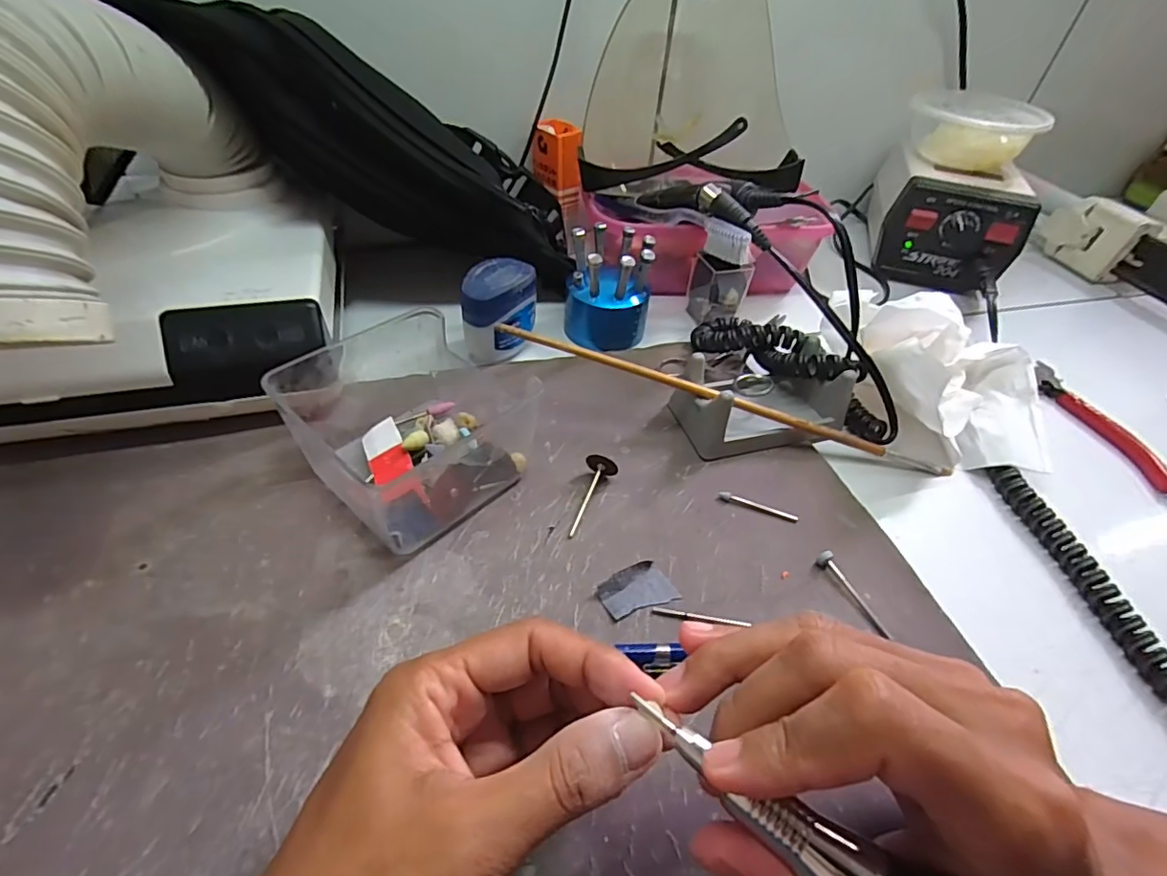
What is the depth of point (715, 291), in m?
0.403
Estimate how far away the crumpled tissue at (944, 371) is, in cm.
34.5
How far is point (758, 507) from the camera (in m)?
0.297
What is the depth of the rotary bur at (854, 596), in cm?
26.6
